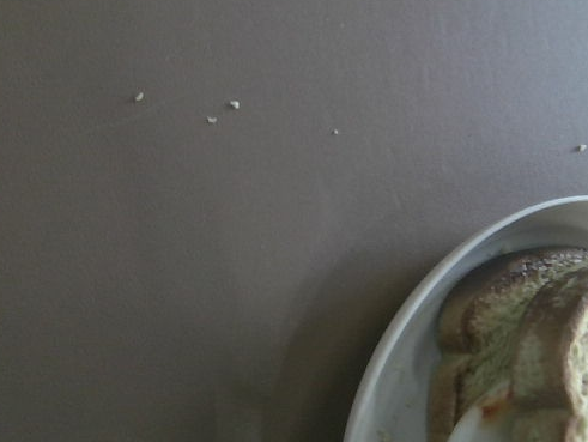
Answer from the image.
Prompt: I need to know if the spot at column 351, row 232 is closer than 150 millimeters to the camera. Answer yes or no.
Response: No

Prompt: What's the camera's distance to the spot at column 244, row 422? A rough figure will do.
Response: 18 centimeters

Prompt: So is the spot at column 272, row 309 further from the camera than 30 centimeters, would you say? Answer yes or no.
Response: No

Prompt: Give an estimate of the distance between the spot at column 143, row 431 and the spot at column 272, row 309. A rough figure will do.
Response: 5 centimeters

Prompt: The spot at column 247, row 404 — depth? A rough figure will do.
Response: 18 centimeters

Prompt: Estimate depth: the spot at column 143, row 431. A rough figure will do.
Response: 17 centimeters

